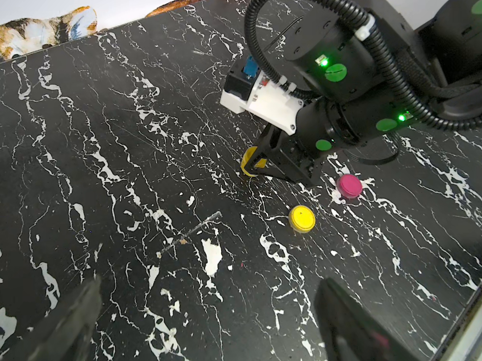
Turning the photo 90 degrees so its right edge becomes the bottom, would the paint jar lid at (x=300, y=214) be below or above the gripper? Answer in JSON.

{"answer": "below"}

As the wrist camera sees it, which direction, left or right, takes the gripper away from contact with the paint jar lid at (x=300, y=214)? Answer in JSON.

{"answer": "left"}

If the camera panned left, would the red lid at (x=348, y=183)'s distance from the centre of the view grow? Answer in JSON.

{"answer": "yes"}

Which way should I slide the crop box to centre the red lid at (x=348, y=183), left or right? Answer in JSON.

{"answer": "right"}

